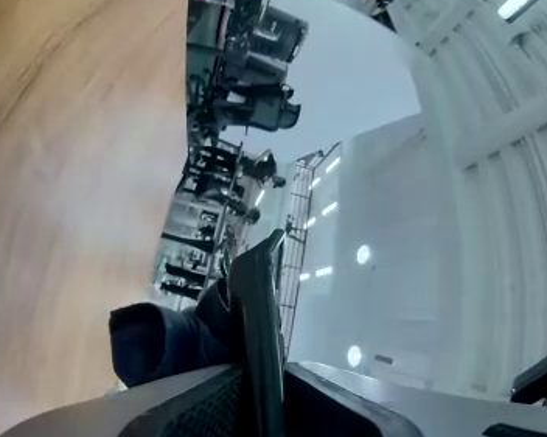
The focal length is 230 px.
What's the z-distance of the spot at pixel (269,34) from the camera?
Depth: 1723 millimetres.
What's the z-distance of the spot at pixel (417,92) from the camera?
Depth: 2417 millimetres.
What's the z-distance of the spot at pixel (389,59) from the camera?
Depth: 2712 millimetres.
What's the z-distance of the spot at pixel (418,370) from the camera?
Depth: 3783 millimetres.
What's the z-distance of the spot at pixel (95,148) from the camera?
Depth: 324 millimetres.
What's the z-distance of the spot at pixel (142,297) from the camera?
Depth: 826 millimetres.
